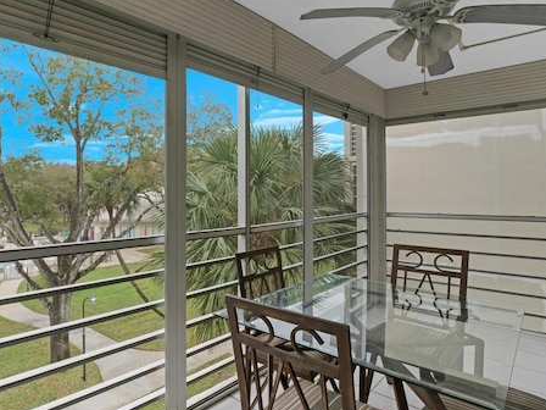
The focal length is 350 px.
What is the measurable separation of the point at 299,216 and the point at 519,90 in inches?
92.3

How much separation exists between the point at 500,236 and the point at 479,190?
48 centimetres

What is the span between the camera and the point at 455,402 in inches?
62.3

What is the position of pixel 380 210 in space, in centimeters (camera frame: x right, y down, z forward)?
(122, 6, 426)

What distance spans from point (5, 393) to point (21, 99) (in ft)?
4.37

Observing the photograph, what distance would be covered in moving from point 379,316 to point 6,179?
1.93m

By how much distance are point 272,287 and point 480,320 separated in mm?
1190

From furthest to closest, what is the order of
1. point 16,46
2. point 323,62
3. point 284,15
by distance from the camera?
point 323,62 > point 284,15 > point 16,46

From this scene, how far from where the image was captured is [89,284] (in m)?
1.70

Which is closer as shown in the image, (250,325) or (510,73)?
(250,325)

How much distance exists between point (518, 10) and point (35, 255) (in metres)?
2.20

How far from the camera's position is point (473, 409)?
5.05 feet

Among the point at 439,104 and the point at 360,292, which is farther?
the point at 439,104

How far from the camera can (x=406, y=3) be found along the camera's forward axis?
1.50 metres

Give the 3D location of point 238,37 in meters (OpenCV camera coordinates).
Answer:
(-0.22, -1.05, 2.16)

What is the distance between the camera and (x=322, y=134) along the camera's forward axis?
11.2 ft

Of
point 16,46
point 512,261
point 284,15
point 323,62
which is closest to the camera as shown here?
point 16,46

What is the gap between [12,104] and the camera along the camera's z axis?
55.1 inches

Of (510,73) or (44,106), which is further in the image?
(510,73)

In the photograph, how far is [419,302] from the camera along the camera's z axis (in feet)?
7.47

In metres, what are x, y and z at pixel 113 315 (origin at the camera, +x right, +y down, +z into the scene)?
(-0.85, 0.59, 1.80)

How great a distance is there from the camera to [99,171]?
1.76 m

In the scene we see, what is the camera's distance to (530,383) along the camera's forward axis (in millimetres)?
2679
